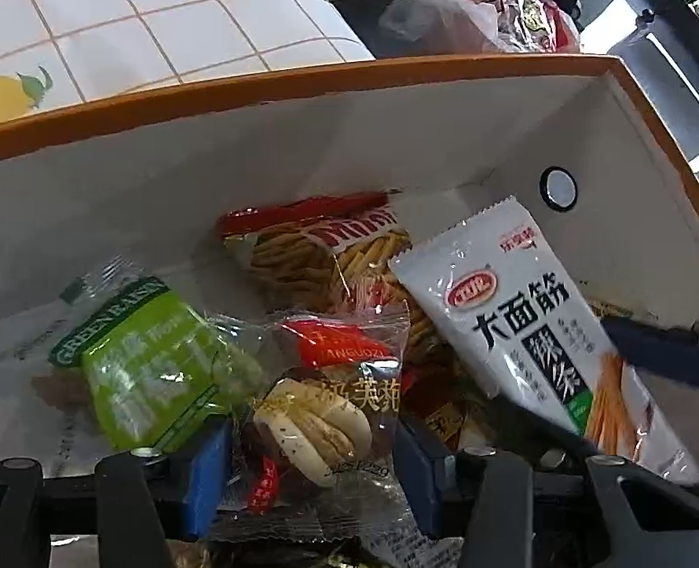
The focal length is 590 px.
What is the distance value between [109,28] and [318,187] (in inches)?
5.99

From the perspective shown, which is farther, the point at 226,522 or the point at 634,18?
the point at 634,18

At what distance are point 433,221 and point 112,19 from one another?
19.8cm

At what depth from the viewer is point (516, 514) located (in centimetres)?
7.9

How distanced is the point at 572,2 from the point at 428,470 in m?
1.287

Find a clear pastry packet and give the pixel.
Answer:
(323, 415)

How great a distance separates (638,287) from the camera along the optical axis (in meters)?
0.258

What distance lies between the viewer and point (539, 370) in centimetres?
19.6

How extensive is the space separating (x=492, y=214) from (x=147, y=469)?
16.4 centimetres

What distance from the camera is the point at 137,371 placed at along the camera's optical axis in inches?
5.78

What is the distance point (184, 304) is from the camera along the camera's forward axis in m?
0.162

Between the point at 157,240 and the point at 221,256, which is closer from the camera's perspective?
the point at 157,240

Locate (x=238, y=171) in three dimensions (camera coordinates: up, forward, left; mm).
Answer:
(35, 177, 34)

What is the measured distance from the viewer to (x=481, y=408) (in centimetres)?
21.8

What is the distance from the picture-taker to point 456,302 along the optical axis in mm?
203

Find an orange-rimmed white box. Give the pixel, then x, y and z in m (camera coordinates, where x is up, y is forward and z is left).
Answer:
(159,94), at (0.043, 0.122, 0.042)

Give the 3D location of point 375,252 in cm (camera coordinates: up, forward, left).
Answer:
(1.2, 21.6, -0.9)

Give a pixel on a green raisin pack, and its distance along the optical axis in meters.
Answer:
(142, 360), 0.149 meters

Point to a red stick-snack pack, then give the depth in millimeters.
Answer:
(323, 251), 210 millimeters

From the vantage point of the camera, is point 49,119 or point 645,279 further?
point 645,279

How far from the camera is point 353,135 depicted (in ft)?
0.624
